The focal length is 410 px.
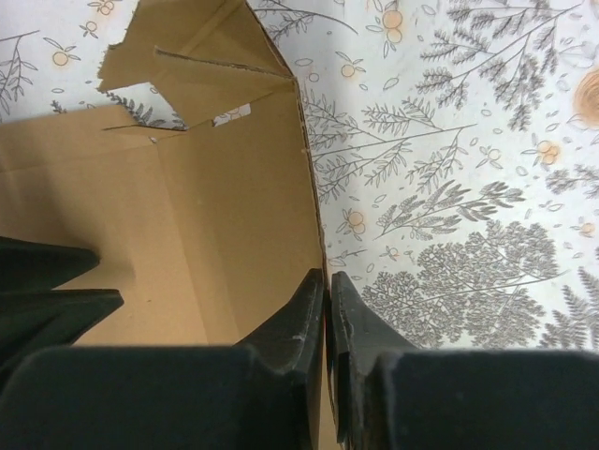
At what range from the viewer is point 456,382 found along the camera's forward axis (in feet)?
0.101

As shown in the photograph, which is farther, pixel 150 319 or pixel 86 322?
pixel 150 319

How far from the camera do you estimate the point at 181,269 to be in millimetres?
282

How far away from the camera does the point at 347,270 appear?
289mm

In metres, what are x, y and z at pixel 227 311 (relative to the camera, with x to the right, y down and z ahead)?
(-0.048, 0.059, 0.277)

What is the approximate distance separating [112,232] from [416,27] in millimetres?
240

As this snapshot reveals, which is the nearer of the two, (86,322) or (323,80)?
(86,322)

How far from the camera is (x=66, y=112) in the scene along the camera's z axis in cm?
26.5

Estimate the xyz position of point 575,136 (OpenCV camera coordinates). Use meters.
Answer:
(0.196, -0.063, 0.272)

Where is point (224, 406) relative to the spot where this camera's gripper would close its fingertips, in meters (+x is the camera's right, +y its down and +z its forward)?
(-0.017, -0.004, -0.113)

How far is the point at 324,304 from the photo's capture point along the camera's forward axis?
0.124 metres

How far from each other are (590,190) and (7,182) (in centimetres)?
39.9

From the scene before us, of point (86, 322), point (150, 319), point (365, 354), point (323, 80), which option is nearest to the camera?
point (365, 354)

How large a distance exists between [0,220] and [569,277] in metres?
0.403

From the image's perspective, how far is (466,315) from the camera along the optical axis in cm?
29.8

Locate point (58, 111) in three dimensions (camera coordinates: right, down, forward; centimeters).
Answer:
(-15.0, -7.1, 26.5)

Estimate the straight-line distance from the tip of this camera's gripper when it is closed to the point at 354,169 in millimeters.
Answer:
141

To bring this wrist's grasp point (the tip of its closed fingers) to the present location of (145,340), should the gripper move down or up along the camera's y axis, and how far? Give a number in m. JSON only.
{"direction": "down", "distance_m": 0.061}

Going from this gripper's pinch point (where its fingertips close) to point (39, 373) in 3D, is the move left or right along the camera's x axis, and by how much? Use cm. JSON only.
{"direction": "left", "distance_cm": 3.2}

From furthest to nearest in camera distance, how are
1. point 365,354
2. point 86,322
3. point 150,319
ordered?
point 150,319
point 86,322
point 365,354

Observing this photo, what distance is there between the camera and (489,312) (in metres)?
0.297

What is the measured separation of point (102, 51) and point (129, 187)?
0.275 ft

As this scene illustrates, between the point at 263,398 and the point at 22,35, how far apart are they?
29.7cm

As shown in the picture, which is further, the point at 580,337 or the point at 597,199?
the point at 580,337

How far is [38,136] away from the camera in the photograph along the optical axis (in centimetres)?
26.6

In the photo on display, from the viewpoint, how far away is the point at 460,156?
0.273 metres

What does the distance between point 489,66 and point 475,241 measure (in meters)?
0.121
